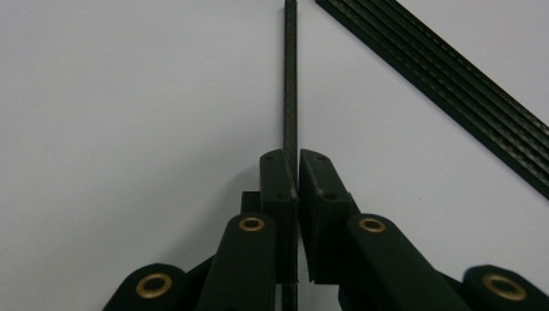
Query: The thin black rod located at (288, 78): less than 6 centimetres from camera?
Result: no
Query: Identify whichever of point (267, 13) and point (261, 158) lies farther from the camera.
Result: point (267, 13)
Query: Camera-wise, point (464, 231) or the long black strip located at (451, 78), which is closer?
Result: point (464, 231)
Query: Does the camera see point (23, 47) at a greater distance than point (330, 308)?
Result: yes
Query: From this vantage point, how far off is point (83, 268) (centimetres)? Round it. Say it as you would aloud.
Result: ten centimetres
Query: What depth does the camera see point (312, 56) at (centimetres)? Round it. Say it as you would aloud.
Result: fourteen centimetres
